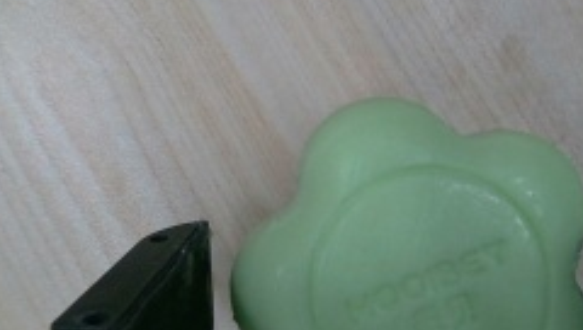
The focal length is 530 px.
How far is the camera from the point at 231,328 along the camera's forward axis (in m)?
0.119

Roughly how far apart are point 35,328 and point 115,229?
29mm

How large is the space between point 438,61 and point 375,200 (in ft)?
0.165

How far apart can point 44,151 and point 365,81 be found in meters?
0.073

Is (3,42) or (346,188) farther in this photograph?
(3,42)

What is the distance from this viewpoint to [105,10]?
126 mm

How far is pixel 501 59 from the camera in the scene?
11.9cm

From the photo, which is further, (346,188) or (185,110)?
(185,110)

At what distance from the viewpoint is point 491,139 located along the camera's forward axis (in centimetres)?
8.8

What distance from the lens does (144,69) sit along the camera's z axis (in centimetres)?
12.4

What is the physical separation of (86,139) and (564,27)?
0.366ft

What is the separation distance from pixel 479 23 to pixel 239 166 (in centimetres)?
6.4

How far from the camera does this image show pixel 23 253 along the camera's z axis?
123 mm

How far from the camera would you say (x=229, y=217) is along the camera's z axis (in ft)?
0.396

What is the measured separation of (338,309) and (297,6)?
0.071 meters

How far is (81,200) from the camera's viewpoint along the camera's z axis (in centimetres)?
12.3

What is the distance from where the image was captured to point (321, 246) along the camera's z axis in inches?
3.34

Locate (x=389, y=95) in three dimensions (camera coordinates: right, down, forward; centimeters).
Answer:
(2.3, -1.6, 12.0)

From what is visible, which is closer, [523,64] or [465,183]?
[465,183]

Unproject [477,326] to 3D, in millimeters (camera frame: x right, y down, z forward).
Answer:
(30, 26, 80)

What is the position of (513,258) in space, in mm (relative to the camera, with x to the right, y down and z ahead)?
(36, 15, 81)
